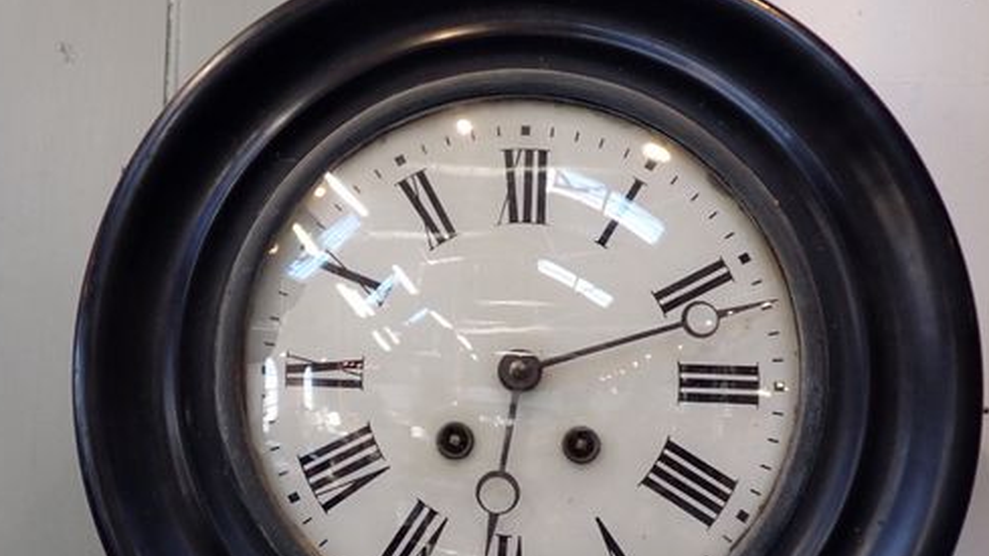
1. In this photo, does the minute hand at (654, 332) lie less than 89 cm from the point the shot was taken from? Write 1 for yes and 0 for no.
1
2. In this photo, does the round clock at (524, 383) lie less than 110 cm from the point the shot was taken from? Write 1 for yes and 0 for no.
1
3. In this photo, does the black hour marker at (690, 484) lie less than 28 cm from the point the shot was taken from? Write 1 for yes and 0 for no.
0
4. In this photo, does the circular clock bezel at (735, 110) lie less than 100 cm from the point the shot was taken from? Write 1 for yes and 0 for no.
1
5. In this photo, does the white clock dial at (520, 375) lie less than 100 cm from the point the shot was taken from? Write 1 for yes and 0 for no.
1
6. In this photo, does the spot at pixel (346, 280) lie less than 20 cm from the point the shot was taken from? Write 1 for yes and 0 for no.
0
